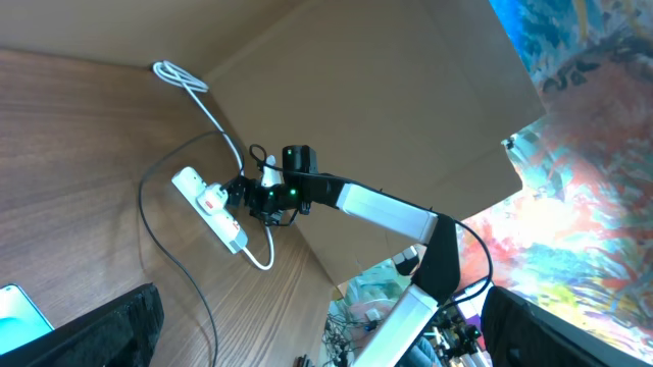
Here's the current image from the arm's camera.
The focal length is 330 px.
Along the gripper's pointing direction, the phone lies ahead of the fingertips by 16 centimeters.
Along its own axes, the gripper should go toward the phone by 30 centimeters to the left and 20 centimeters down.
